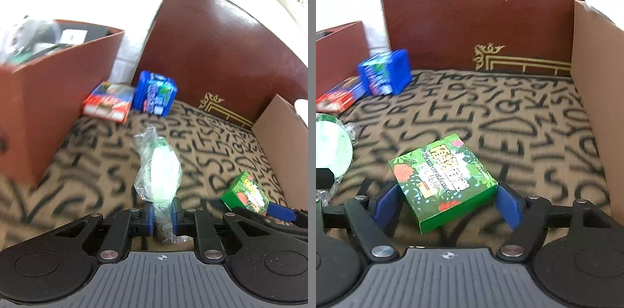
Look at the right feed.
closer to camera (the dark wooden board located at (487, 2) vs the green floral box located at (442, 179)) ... the green floral box
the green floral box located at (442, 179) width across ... 5 cm
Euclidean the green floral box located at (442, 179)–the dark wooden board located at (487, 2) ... 27 cm
